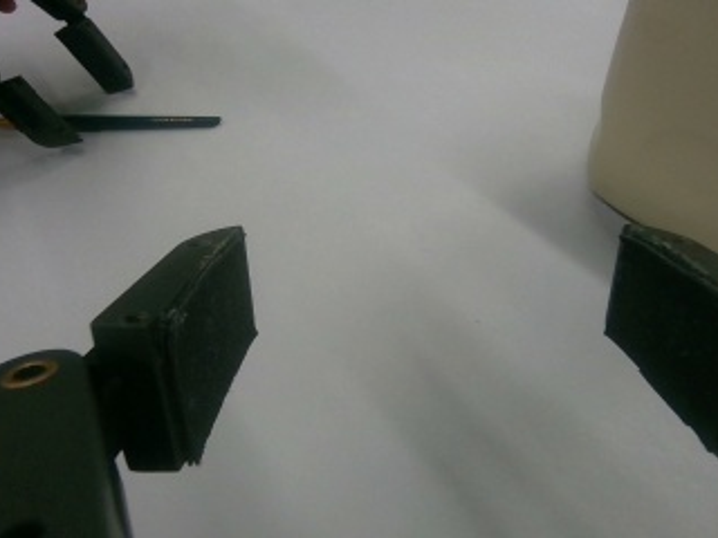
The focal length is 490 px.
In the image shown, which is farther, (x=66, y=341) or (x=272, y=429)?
(x=66, y=341)

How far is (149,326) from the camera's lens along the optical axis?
70 mm

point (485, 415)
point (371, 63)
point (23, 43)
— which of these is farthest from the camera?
point (23, 43)

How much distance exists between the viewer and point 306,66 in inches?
11.66

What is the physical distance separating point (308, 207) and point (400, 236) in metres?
0.047

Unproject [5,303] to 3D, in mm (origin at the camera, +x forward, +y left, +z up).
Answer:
(224, 155, -15)

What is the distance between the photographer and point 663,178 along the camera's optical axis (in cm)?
16.0

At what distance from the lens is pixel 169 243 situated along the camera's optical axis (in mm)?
229

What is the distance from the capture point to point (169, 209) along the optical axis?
24.1 centimetres

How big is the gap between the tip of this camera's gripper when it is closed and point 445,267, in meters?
0.084

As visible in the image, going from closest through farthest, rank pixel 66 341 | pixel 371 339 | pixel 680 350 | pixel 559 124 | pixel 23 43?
pixel 680 350
pixel 371 339
pixel 66 341
pixel 559 124
pixel 23 43

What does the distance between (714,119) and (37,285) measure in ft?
0.885

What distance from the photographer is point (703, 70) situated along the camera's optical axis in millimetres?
131

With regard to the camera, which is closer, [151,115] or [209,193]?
[209,193]

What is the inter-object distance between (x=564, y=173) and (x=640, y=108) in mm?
58

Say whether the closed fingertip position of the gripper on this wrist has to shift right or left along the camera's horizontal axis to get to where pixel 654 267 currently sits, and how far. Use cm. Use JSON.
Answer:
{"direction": "right", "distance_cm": 3.6}

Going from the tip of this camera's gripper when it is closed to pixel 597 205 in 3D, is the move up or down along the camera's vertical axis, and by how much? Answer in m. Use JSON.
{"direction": "up", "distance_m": 0.035}

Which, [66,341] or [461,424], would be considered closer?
[461,424]

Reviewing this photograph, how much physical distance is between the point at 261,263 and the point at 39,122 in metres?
0.145

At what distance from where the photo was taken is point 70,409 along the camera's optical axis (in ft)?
0.207

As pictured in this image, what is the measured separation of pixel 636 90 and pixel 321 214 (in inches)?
5.20

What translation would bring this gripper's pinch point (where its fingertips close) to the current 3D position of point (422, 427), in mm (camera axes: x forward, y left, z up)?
(46, -4, -43)

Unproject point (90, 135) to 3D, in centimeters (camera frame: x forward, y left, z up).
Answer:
(29.1, 15.3, 7.7)

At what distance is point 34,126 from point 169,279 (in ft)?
0.754

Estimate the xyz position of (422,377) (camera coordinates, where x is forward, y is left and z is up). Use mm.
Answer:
(168, -22, -38)

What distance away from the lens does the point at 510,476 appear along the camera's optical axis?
0.143m

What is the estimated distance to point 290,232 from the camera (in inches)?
8.63
